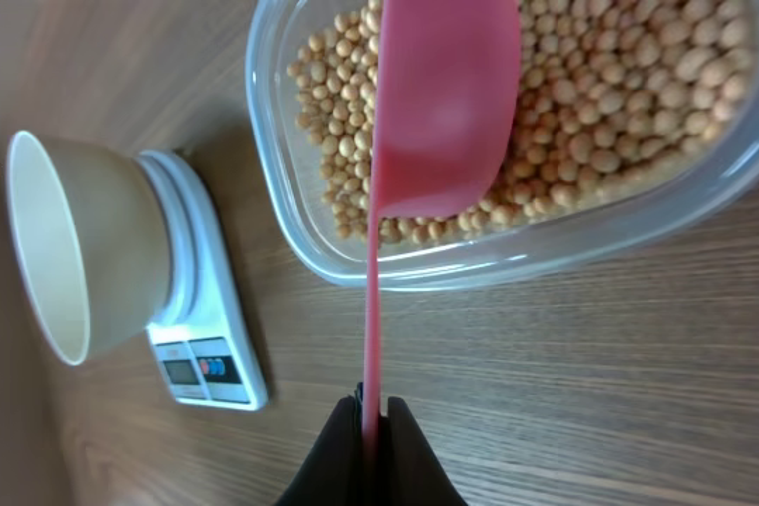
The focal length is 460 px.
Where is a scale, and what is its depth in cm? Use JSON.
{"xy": [201, 346], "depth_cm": 36.4}
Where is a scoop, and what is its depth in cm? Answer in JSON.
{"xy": [439, 183], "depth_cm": 12.1}
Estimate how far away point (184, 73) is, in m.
0.350
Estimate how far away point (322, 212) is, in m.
0.178
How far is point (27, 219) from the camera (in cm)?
37.1
